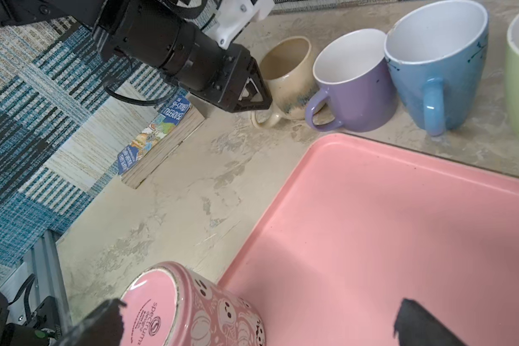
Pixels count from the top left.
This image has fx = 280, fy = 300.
Query: If someone wants to set a spoon beside the purple mug on the same side as the gripper, which side, right or left, in the camera's view should they use?
Result: Left
Query: Someone sees this photo directly on a screen. Which half, right or left, should they look at to find the purple mug?
Result: Right
